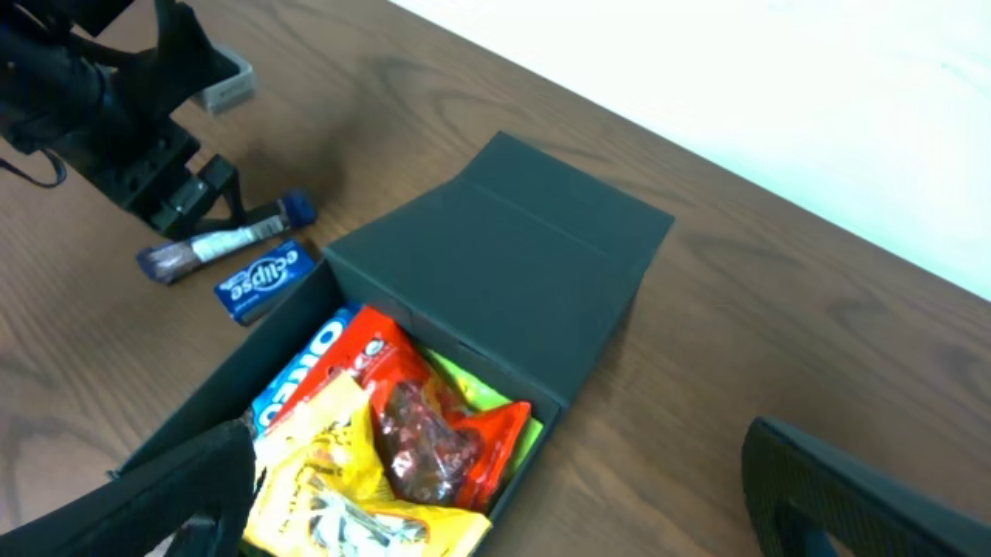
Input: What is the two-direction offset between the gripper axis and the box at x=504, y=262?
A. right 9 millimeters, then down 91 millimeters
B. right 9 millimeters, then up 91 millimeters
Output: A
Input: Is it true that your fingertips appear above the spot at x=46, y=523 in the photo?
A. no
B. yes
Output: B
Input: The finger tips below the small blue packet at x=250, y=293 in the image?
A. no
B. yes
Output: B
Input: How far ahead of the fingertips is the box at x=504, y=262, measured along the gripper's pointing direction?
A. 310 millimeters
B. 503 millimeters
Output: A
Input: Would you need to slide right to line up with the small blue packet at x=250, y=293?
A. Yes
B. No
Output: B
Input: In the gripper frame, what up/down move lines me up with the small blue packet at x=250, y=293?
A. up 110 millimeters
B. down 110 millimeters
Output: B
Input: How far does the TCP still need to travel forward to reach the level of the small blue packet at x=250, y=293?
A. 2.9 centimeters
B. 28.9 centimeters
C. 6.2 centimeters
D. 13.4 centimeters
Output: B
